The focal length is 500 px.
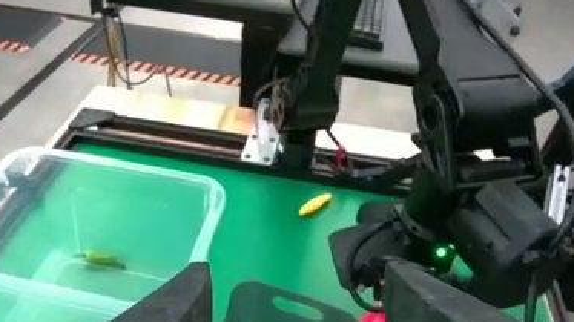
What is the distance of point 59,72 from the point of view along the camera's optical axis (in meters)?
2.70

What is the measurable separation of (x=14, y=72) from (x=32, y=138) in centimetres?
65.2

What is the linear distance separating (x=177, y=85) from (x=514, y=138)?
97.95 inches

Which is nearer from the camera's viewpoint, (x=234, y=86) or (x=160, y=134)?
(x=160, y=134)

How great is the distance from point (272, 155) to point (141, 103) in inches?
11.09

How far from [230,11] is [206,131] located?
0.994ft

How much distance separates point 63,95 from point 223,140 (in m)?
2.01

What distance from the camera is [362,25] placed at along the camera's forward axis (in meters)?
1.08

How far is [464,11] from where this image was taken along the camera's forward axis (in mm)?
403

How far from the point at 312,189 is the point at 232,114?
23.5 cm

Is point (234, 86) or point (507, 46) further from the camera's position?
point (234, 86)

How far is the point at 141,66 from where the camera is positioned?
9.262 ft

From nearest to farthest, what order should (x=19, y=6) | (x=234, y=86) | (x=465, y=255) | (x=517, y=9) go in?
1. (x=465, y=255)
2. (x=234, y=86)
3. (x=19, y=6)
4. (x=517, y=9)

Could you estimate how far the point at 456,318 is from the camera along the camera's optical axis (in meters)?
0.08

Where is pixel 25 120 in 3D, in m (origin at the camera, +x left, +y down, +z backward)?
(1.268, -0.198, -2.337)

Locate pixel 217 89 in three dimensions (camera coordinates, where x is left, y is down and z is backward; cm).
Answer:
(38.3, -38.3, -270.4)

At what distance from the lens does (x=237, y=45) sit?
10.228 ft

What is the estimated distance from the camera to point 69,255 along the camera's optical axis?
62.2 centimetres

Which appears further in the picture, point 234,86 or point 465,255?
point 234,86

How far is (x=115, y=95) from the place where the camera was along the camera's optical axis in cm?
92.0

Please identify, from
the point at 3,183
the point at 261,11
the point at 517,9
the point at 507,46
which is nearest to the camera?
the point at 507,46

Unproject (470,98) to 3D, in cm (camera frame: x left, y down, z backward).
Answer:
(-12.5, -4.2, -35.5)

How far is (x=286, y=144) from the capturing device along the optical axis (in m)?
0.78
